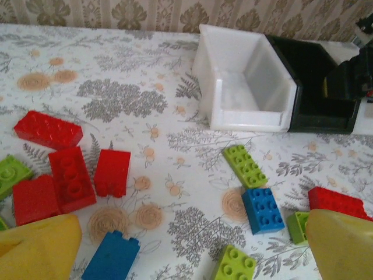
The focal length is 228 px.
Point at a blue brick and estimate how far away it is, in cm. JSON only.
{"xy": [110, 257], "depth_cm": 18.5}
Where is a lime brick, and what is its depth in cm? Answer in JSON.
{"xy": [233, 265], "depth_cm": 21.3}
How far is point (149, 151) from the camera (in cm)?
29.3
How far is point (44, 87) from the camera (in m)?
0.320
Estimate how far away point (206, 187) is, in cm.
28.0
